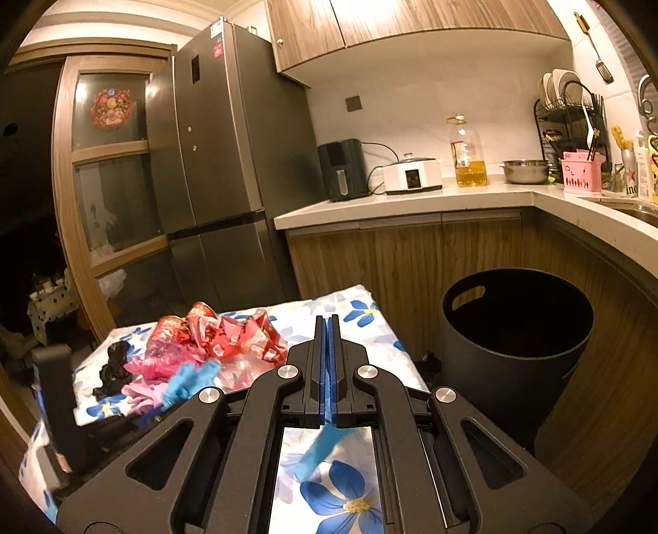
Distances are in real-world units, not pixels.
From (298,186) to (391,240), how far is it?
578 mm

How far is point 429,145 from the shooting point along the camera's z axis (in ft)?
3.776

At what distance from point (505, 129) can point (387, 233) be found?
3.148ft

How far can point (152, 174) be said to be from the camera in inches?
43.87

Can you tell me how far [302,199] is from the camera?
122.0cm

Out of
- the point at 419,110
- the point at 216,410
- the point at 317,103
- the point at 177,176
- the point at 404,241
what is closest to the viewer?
the point at 216,410

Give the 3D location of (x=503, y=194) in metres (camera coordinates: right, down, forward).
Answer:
(0.569, -0.213, 0.634)

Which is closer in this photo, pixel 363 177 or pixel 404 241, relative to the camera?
pixel 404 241

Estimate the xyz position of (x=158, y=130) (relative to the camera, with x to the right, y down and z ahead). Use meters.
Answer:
(-0.895, -0.699, 0.981)

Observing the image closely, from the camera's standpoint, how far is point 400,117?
1161 millimetres

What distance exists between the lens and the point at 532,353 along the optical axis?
1.007 feet

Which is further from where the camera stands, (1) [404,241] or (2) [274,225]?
(2) [274,225]

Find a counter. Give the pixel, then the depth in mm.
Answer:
(411, 202), 782 mm

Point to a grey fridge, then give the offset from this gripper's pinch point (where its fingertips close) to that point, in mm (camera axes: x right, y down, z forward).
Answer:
(217, 185), offset (-443, -346, 791)

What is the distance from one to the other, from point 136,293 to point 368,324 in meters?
1.342

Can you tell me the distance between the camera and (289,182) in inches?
44.37

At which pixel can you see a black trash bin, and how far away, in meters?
[514,349], 0.339 meters

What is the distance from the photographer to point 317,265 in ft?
3.375

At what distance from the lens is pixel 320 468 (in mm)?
180

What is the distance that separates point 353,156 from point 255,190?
53.4 cm
